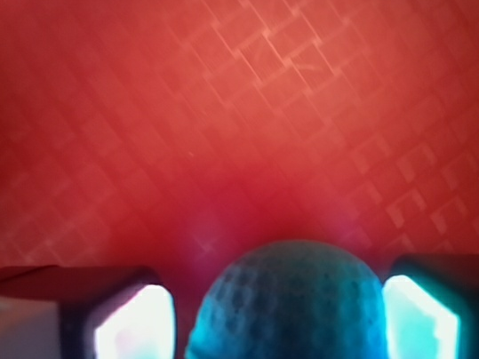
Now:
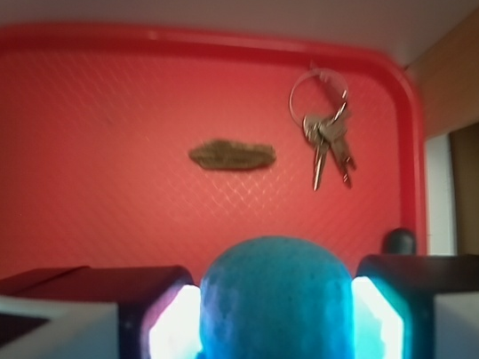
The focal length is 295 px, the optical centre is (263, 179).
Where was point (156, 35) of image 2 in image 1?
out of view
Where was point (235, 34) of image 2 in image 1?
out of view
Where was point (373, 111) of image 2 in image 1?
out of view
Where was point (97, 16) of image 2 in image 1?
out of view
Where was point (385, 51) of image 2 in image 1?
out of view
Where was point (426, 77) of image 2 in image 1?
out of view
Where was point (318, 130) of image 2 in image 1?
out of view
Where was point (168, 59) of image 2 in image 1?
out of view
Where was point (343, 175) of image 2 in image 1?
out of view
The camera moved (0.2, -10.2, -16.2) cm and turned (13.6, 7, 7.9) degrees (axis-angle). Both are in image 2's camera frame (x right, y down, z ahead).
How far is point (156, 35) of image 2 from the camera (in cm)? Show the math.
In image 1: out of view, so can't triangulate
Depth by eye: about 23.6 cm
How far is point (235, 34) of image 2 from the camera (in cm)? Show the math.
In image 1: out of view, so can't triangulate
Depth by eye: about 24.8 cm
